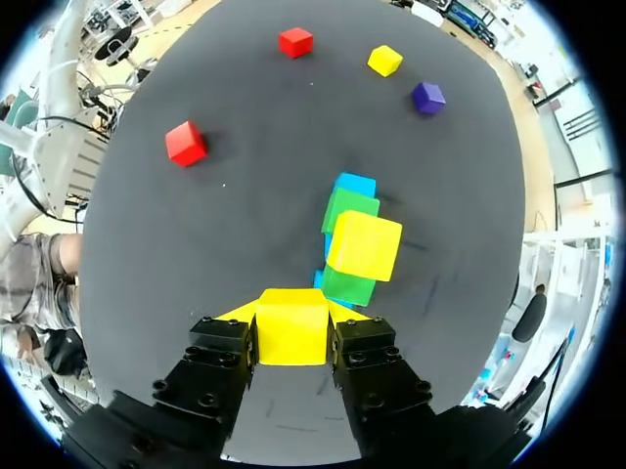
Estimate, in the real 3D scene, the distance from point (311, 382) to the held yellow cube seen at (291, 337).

15.1 centimeters.

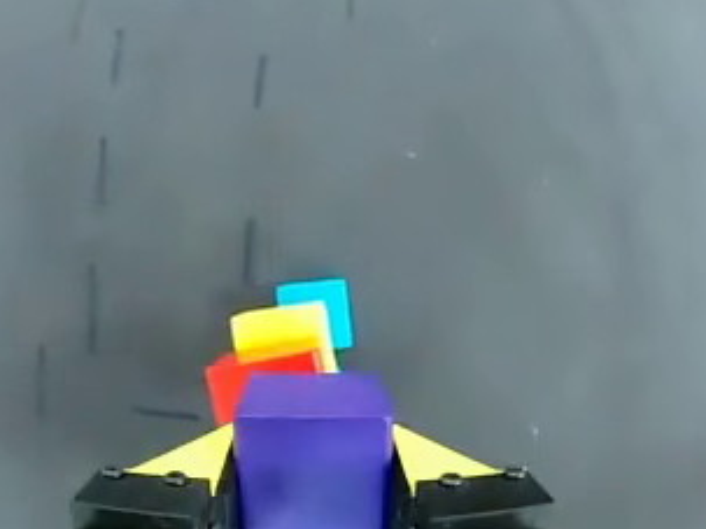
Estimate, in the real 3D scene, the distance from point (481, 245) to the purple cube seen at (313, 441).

17.4 centimeters.

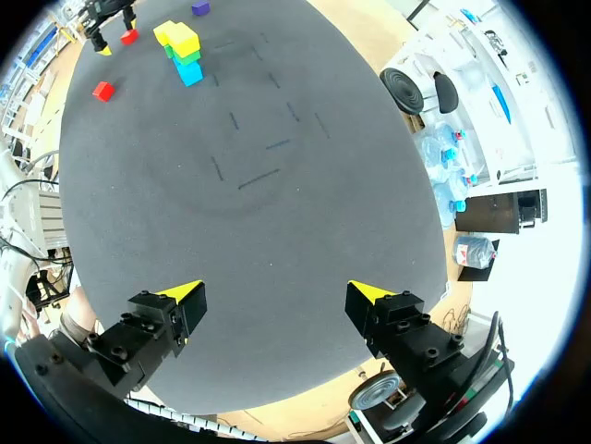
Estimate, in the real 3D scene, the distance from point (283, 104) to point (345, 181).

14.5 centimeters.

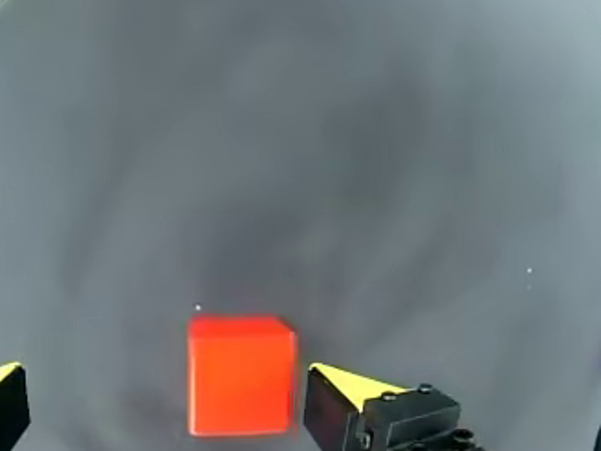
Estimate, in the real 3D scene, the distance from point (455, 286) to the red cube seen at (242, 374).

9.7 centimeters.

